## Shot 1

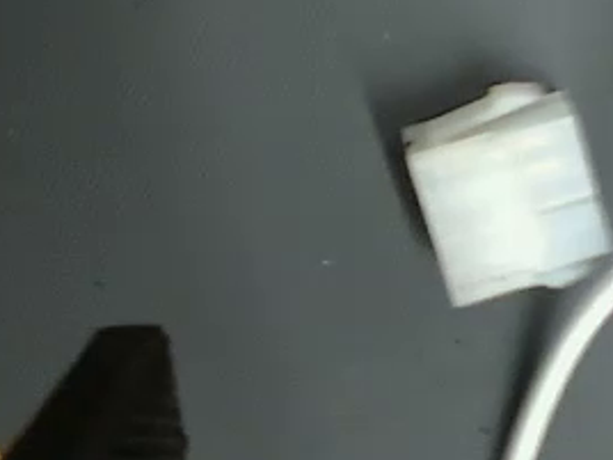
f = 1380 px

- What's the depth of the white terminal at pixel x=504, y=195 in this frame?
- Maybe 18.9 centimetres.
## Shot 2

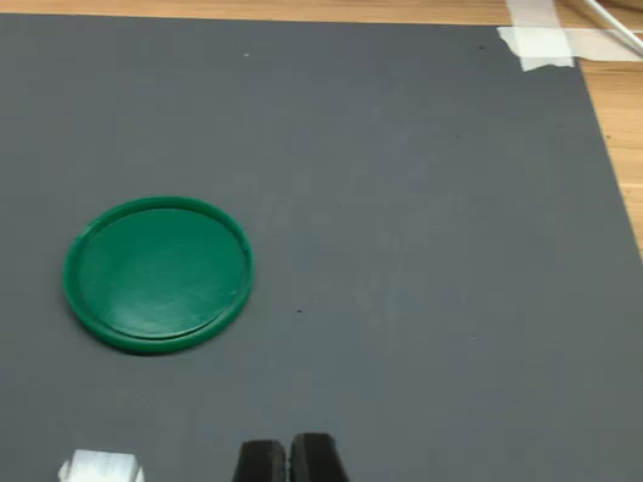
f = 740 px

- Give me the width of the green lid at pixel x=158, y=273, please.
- The green lid at pixel x=158, y=273: about 8.5 centimetres.
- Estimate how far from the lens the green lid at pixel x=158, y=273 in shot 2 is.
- 33.7 centimetres, roughly.
